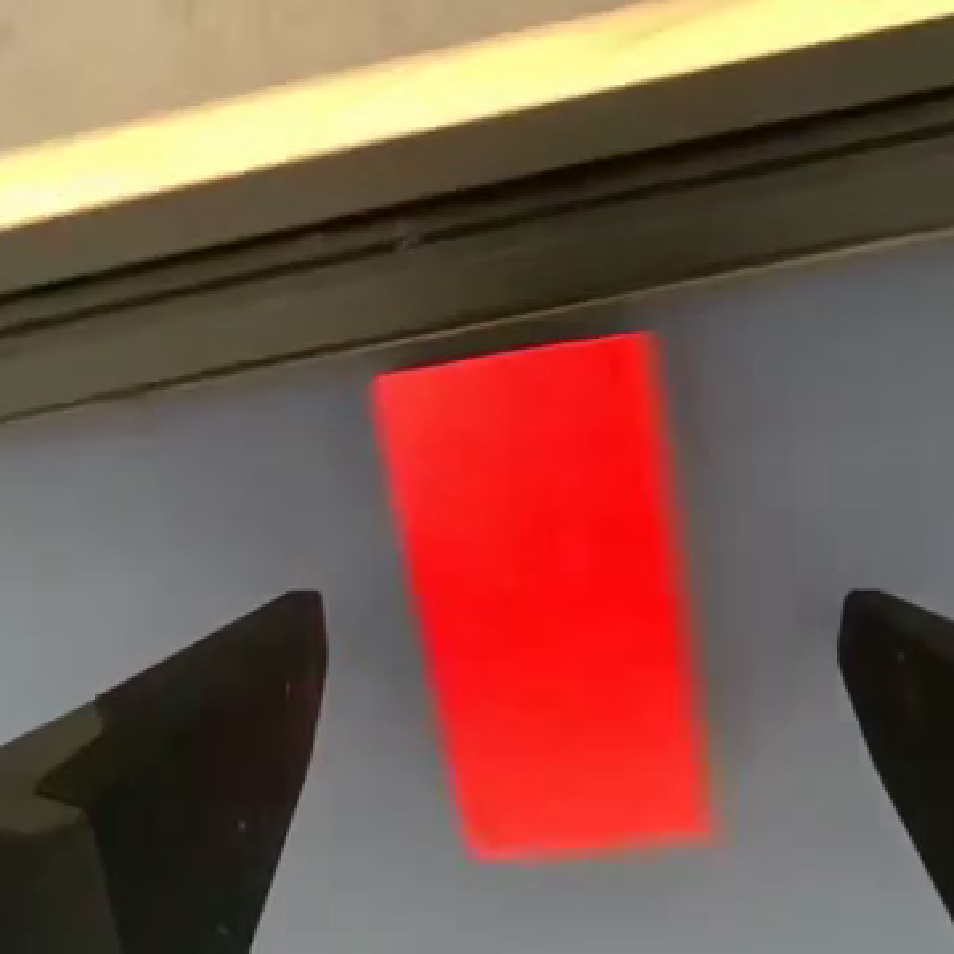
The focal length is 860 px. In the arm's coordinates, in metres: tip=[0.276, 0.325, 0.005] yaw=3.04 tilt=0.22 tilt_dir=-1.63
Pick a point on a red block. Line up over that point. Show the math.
Red block: at (526, 449)
Going straight down, the gripper lands at: (584, 635)
Gap right in the picture ≈ -0.008 m
Gap up in the picture ≈ 0.025 m
Picture right, in the arm's axes = (cos(yaw), sin(yaw)) = (cos(3.04), sin(3.04)) = (-0.995, 0.101)
Picture up, in the arm's axes = (-sin(yaw), cos(yaw)) = (-0.101, -0.995)
Move = gap right * picture right + gap up * picture up = -0.008 * (-0.995, 0.101) + 0.025 * (-0.101, -0.995) = (0.005, -0.026) m
New position = tip + move = (0.276, 0.325) + (0.005, -0.026) = (0.281, 0.299) m
Distance to move = sqrt(0.005^2 + (-0.026)^2) = 0.026 m
Lined up to begin with (within 0.02 m)? 0.026 >= 0.02, so no
